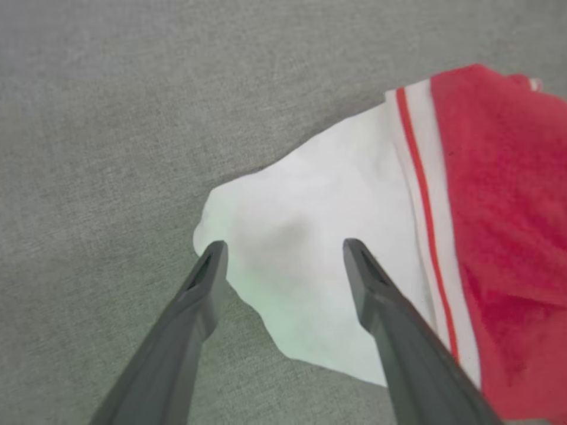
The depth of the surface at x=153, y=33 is 6.3 inches.
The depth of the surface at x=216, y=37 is 6.4 inches.
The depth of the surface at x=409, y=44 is 6.5 inches.
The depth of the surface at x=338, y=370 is 5.6 inches.
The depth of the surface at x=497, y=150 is 5.4 inches.
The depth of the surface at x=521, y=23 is 6.8 inches.
